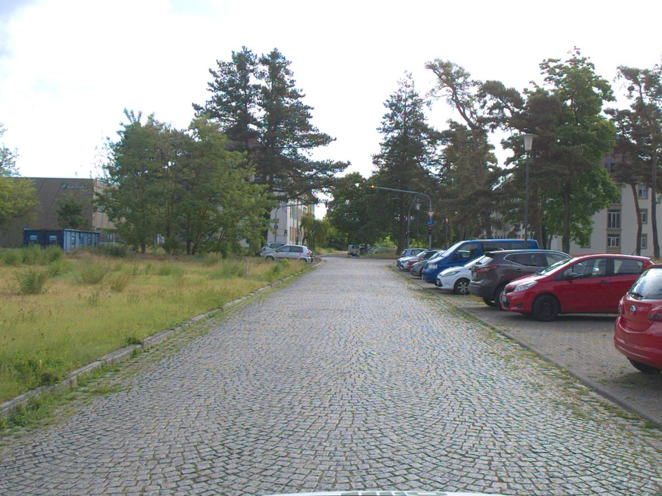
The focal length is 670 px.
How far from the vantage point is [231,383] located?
7.85 m

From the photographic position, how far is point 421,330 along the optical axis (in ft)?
41.5

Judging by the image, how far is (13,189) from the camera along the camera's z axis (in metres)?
78.7

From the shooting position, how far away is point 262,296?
22051 mm

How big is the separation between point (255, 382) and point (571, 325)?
9.26m

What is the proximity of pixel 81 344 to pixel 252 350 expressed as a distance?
8.01 ft

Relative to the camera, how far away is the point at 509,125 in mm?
48496

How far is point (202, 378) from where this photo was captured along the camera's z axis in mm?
8117

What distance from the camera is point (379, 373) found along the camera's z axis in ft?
26.8

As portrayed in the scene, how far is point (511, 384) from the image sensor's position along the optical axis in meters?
7.89

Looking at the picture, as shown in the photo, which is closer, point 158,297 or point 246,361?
point 246,361

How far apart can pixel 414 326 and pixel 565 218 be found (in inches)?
2055

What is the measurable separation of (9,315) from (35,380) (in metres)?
6.99

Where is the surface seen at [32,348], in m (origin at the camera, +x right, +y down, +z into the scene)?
(-3.58, 1.14, 8.17)

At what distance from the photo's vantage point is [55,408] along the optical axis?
705 cm

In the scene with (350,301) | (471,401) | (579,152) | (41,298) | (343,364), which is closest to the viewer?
(471,401)

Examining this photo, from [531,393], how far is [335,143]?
6547cm

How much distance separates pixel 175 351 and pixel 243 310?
682cm

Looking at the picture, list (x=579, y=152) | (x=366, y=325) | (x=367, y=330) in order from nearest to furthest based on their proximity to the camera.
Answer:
(x=367, y=330), (x=366, y=325), (x=579, y=152)

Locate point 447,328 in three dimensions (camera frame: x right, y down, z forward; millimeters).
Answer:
(2312, 1540, 13235)

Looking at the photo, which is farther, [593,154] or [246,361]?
[593,154]

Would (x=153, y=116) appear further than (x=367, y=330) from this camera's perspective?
Yes

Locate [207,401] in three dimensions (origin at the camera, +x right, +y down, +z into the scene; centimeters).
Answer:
(-128, 152, 701)
